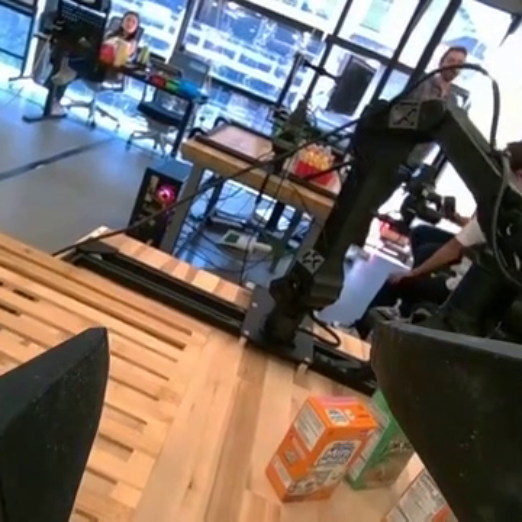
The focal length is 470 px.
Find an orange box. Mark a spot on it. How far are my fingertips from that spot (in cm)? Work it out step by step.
Where the fingertips would meet: pixel (239, 347), depth ≈ 11.0 cm
Orange box: pixel (331, 428), depth ≈ 47.0 cm
Forward = object depth - fingertip depth = 47.0 - 11.0 = 36.0 cm
Right of the fingertips ≈ 12.6 cm
Down from the fingertips ≈ 14.5 cm
Total distance = √(forward² + right² + down²) = √(36.0² + 12.6² + 14.5²) = 40.8 cm
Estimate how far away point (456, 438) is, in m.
0.078
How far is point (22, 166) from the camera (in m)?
3.267
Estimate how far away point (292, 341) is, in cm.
77.1
